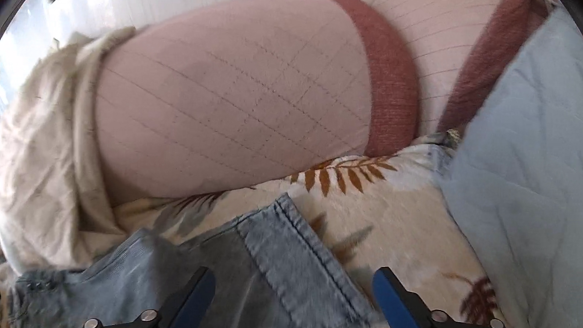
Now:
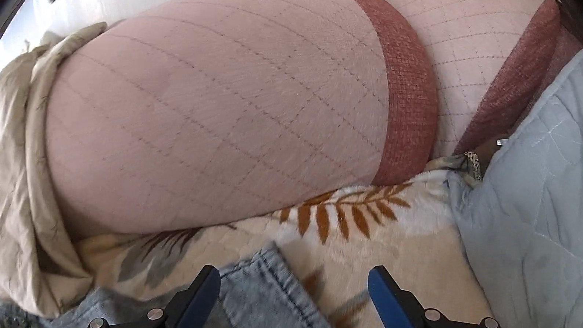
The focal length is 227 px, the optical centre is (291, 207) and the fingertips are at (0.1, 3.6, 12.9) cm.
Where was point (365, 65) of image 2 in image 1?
[351, 59]
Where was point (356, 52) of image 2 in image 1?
[344, 50]
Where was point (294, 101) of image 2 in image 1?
[300, 87]
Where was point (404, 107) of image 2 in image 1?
[384, 91]
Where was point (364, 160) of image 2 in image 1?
[354, 131]
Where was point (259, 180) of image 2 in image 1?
[275, 147]
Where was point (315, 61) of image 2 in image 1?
[313, 58]
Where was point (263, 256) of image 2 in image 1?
[278, 200]
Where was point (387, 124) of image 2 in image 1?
[371, 104]
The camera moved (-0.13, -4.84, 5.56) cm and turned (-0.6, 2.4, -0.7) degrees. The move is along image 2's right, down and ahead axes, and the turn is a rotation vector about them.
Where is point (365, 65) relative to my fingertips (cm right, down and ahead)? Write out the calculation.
Match in image 1: (351, 59)
Lens distortion: significant, but it mostly cancels in the depth
Without the rotation = (351, 59) rotated by (0.6, -2.4, 0.7) degrees = (343, 58)
Shift in x = 343 - 365 = -22 px
Pixels from centre = 343 - 291 = 52 px
Depth = (focal length * move right - pixels from centre * move ahead) / shift = (227 * (-0.13) - 52 * 5.56) / (-22) = (-29.51 - 289.12) / (-22) = -318.63 / (-22) = 14.5 cm
Right of the camera ≈ 5.8 cm
Down from the camera ≈ -11.1 cm
Offset = (right, down, depth) - fingertips = (5.8, -11.1, 14.5) - (0.1, 3.6, 12.9) = (5.7, -14.7, 1.6) cm
If I closed now, would that point be between the fingertips? no
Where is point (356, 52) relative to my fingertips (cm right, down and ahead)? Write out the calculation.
Match in image 1: (344, 50)
Lens distortion: significant, but it mostly cancels in the depth
Without the rotation = (344, 50) rotated by (0.6, -2.4, 0.7) degrees = (336, 49)
Shift in x = 336 - 356 = -20 px
Pixels from centre = 336 - 291 = 45 px
Depth = (focal length * move right - pixels from centre * move ahead) / shift = (227 * (-0.13) - 45 * 5.56) / (-20) = (-29.51 - 250.2) / (-20) = -279.71 / (-20) = 14.0 cm
Right of the camera ≈ 5.0 cm
Down from the camera ≈ -12.0 cm
Offset = (right, down, depth) - fingertips = (5.0, -12.0, 14.0) - (0.1, 3.6, 12.9) = (4.9, -15.6, 1.1) cm
If I closed now, would that point be between the fingertips? no
